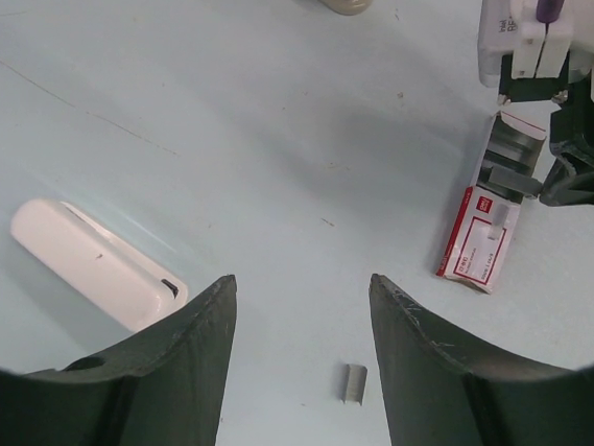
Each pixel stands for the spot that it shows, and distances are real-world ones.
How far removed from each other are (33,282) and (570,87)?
32.2 cm

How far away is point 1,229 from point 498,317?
0.345 m

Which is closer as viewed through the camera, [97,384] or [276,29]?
[97,384]

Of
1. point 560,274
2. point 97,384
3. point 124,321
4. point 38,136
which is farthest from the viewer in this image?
point 560,274

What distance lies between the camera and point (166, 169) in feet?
0.899

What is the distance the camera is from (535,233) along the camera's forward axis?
0.296 meters

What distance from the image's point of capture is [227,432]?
0.898 feet

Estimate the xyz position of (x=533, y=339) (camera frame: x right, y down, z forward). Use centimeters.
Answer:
(17.5, 8.7, 29.4)

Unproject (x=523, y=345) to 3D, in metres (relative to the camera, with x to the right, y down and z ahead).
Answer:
(0.167, 0.090, 0.293)

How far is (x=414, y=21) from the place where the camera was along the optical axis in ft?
0.951

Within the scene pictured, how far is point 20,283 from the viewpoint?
0.869 ft

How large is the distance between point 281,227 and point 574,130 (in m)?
0.175

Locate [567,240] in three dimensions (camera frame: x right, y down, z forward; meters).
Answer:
(0.203, 0.013, 0.298)

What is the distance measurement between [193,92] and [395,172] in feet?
0.488

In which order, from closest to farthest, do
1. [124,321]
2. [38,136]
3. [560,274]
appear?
[124,321], [38,136], [560,274]

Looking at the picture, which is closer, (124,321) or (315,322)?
(124,321)

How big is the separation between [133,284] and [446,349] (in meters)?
0.185

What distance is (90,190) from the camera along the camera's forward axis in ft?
0.886

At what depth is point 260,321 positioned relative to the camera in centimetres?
27.7

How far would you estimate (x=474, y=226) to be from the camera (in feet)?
0.919

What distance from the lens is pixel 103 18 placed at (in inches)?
10.73

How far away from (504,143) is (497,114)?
22 mm

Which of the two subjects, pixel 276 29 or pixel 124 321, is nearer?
pixel 124 321
